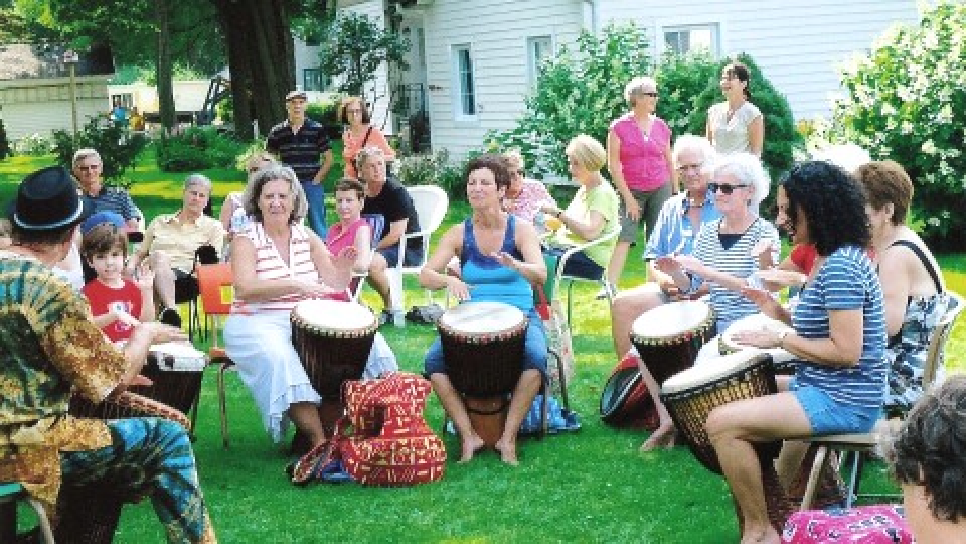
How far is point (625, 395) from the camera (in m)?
7.391
